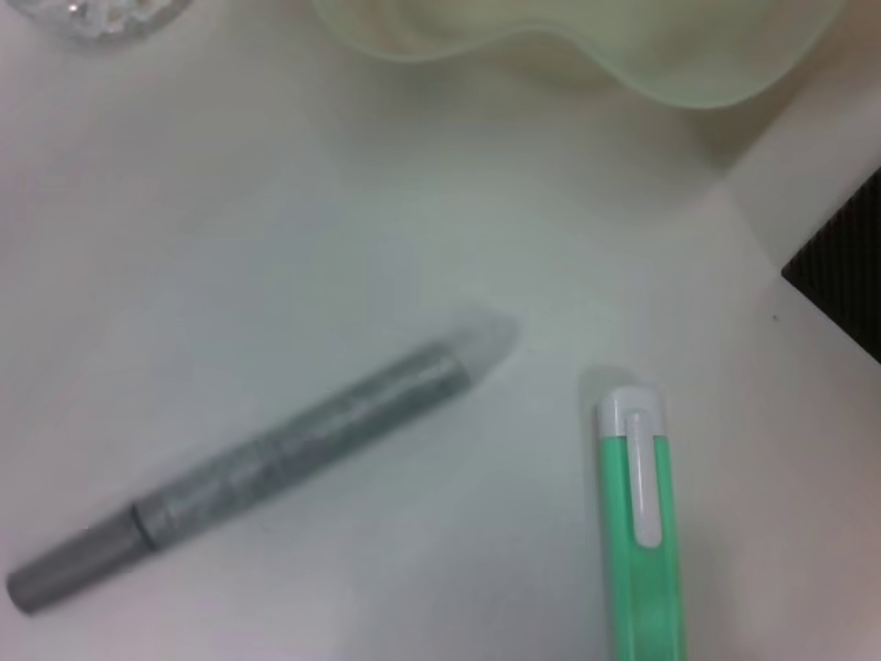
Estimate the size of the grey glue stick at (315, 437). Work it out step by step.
Actual span ≈ 13.6 cm
Edge pixels: (10, 597), (515, 333)
Span in pixels = √((515 - 10)² + (597 - 333)²) = 570 px
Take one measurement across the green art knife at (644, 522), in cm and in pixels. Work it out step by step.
Actual span ≈ 1.7 cm
Edge pixels: (602, 526), (675, 520)
Span in pixels = √((675 - 602)² + (526 - 520)²) = 73 px
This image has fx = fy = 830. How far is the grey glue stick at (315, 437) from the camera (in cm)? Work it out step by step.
Distance from the camera = focal length × actual span / span in pixels = 830 × 13.6 / 570 = 19.8 cm
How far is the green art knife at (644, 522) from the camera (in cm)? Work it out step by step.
Distance from the camera = focal length × actual span / span in pixels = 830 × 1.7 / 73 = 19.3 cm
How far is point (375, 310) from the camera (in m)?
0.215
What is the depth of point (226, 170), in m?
0.228
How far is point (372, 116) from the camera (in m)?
0.232
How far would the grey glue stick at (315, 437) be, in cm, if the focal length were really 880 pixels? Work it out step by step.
Distance from the camera = focal length × actual span / span in pixels = 880 × 13.6 / 570 = 21.0 cm
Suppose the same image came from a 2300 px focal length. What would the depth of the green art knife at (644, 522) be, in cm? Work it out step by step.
Distance from the camera = focal length × actual span / span in pixels = 2300 × 1.7 / 73 = 53.6 cm
